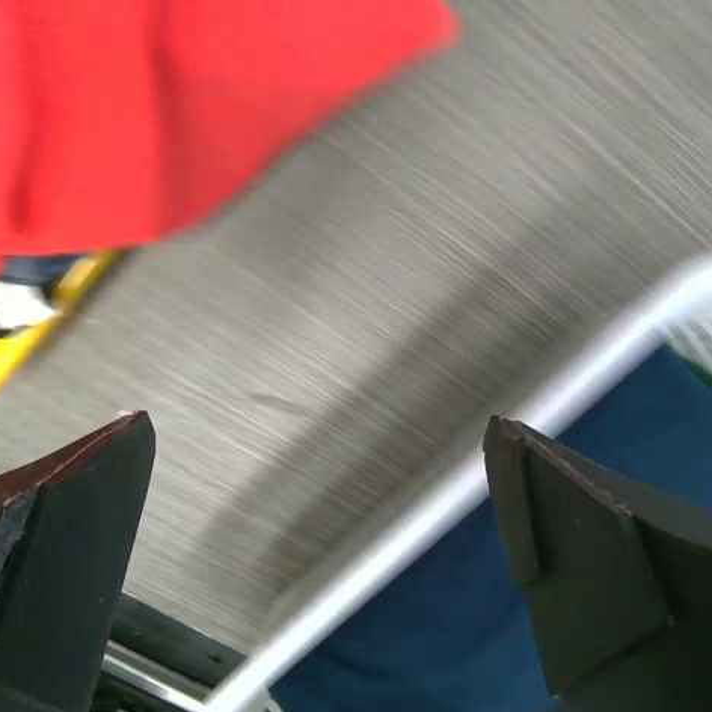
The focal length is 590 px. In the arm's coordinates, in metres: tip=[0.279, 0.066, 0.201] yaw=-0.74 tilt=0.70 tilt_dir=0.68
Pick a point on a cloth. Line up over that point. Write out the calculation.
Cloth: pixel (441, 649)
Where the gripper would land: (282, 332)
Offset right in the picture ≈ 0.065 m
Offset up in the picture ≈ -0.130 m
Picture right, in the arm's axes = (cos(yaw), sin(yaw)) = (cos(-0.74), sin(-0.74)) = (0.738, -0.674)
Picture up, in the arm's axes = (-sin(yaw), cos(yaw)) = (0.674, 0.738)
Move = offset right · picture right + offset up · picture up = 0.065 · (0.738, -0.674) + (-0.130) · (0.674, 0.738) = (-0.040, -0.140) m
New position = tip + move = (0.279, 0.066) + (-0.040, -0.140) = (0.239, -0.074) m
Length of the move = √((-0.040)² + (-0.140)²) = 0.146 m
Already lined up (within 0.02 m)? 0.146 ≥ 0.02, so no
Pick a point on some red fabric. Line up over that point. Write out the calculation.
Red fabric: pixel (18, 127)
Where the gripper would land: (282, 332)
Offset right in the picture ≈ -0.084 m
Offset up in the picture ≈ 0.080 m
Picture right, in the arm's axes = (cos(yaw), sin(yaw)) = (cos(-0.74), sin(-0.74)) = (0.738, -0.674)
Picture up, in the arm's axes = (-sin(yaw), cos(yaw)) = (0.674, 0.738)
Move = offset right · picture right + offset up · picture up = -0.084 · (0.738, -0.674) + 0.080 · (0.674, 0.738) = (-0.008, 0.116) m
New position = tip + move = (0.279, 0.066) + (-0.008, 0.116) = (0.271, 0.182) m
Length of the move = √((-0.008)² + 0.116²) = 0.116 m
Already lined up (within 0.02 m)? 0.116 ≥ 0.02, so no
